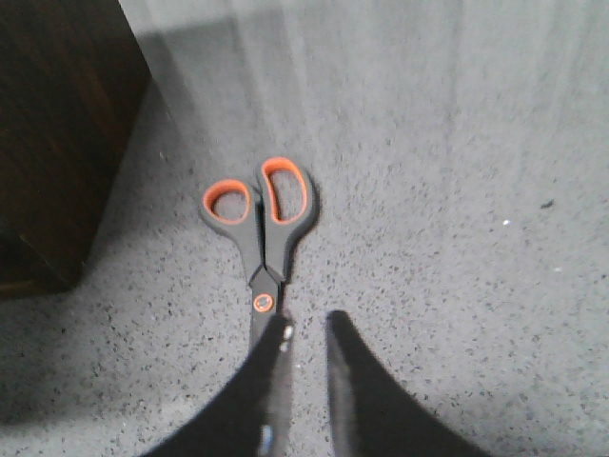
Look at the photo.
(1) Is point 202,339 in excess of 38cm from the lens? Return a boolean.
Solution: False
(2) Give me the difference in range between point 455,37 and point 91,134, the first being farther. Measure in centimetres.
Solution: 8.3cm
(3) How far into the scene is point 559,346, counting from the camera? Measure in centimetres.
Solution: 22.1cm
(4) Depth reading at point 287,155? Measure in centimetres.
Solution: 34.6cm
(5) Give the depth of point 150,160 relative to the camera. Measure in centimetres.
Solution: 36.9cm
